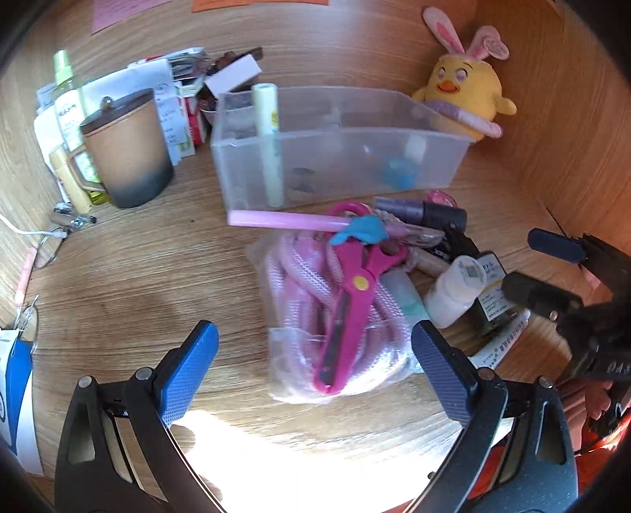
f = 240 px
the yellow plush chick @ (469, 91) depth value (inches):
10.2
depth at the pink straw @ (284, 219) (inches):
5.3
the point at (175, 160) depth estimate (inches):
10.4
